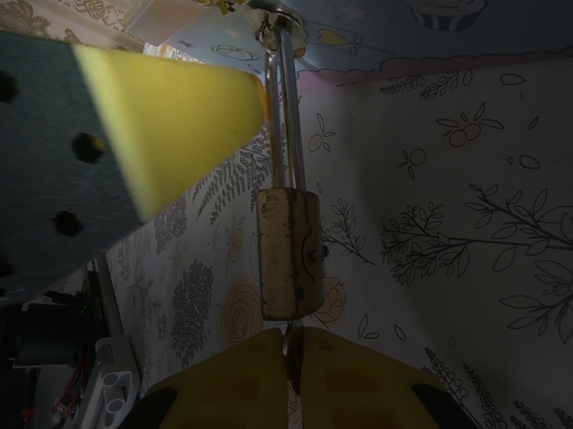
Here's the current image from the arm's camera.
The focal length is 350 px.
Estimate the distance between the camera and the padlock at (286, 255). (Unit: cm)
7.0

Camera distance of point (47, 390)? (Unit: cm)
57.1

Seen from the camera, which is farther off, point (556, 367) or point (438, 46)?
point (438, 46)

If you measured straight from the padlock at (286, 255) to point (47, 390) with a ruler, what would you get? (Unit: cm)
70.2

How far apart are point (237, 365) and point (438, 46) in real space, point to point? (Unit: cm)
9.4

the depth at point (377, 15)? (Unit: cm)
8.6

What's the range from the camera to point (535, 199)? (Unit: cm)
8.0

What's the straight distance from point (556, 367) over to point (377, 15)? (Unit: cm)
8.8

